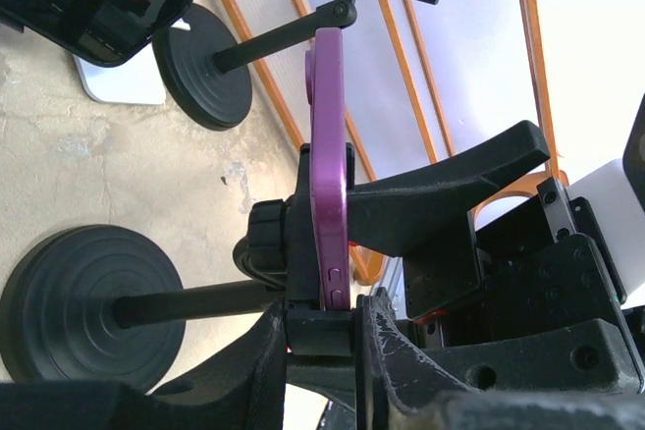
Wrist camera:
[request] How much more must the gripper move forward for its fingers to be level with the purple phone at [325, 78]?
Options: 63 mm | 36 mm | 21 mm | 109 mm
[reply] 21 mm
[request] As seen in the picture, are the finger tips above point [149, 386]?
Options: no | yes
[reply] yes
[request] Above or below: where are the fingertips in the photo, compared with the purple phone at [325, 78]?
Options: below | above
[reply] below
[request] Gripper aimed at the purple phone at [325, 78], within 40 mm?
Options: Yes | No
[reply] No
